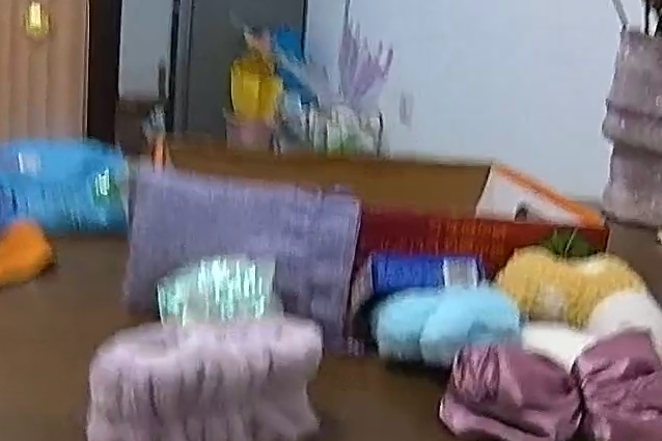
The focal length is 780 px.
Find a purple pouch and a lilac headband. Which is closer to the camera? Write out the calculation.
Purple pouch: pixel (239, 247), depth ≈ 44.1 cm
Lilac headband: pixel (202, 396), depth ≈ 30.8 cm
Compare the depths: 30.8 < 44.1
Answer: lilac headband
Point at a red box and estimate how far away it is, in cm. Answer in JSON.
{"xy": [452, 236], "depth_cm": 50.6}
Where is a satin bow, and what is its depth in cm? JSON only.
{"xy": [561, 396], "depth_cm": 34.3}
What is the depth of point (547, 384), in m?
0.345
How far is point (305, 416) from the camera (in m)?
0.347
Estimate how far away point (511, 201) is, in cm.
66.7
